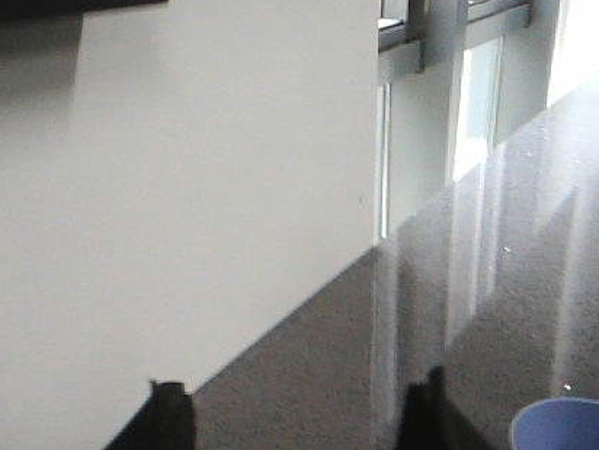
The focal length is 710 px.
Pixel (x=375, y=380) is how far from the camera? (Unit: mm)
599 mm.

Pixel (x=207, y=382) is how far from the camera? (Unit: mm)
593 mm.

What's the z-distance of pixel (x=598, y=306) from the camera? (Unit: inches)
28.1 in.

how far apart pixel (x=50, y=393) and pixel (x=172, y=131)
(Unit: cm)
18.7 cm.

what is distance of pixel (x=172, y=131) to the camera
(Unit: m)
0.493 m.

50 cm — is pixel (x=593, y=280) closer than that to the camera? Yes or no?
No.

